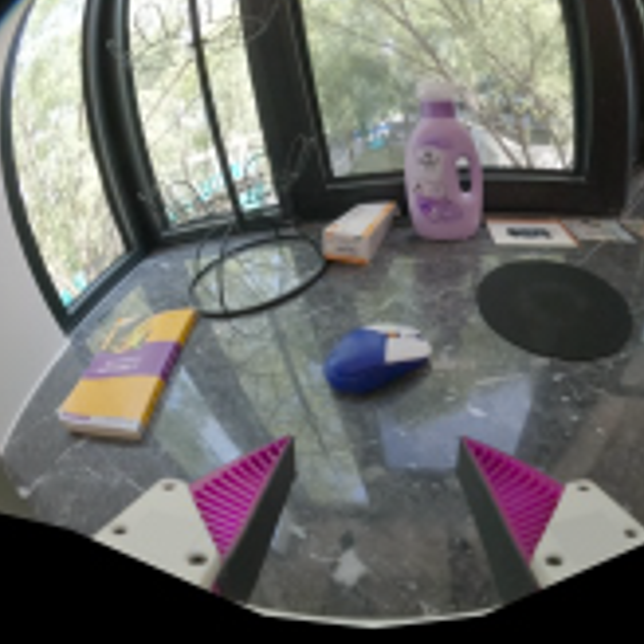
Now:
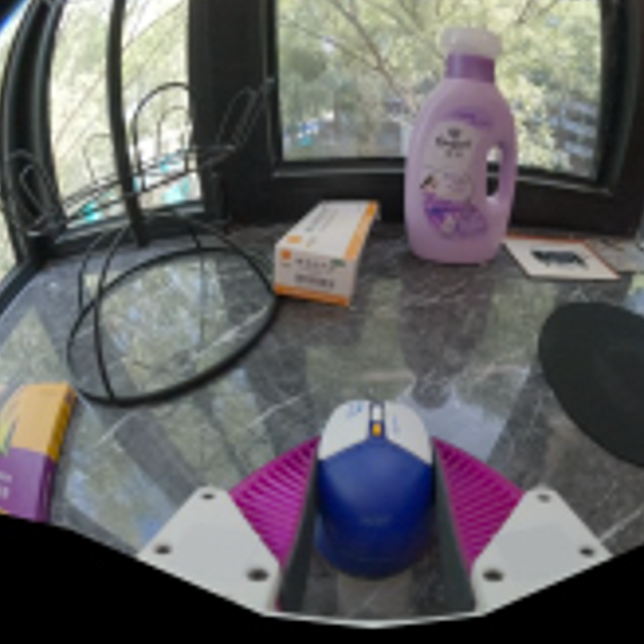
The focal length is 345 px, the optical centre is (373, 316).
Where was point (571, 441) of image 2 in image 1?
[479, 330]
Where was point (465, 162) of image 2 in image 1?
[438, 173]
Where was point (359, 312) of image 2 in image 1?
[374, 267]
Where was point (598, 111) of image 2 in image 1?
[572, 110]
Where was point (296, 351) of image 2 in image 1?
[334, 287]
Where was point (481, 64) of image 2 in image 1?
[443, 106]
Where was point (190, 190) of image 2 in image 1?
[270, 198]
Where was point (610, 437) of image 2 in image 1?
[510, 332]
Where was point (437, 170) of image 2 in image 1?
[421, 179]
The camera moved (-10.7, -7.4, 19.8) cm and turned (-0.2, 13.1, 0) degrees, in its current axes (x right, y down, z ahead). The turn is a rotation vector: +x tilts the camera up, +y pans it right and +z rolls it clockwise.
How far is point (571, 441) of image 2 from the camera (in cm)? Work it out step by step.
Same point in image 1: (479, 330)
Lens distortion: too large to triangulate
Depth by eye: about 20.0 cm
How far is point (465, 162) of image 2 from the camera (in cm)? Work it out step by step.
Same point in image 1: (438, 173)
Lens distortion: too large to triangulate
Depth by eye: about 31.4 cm
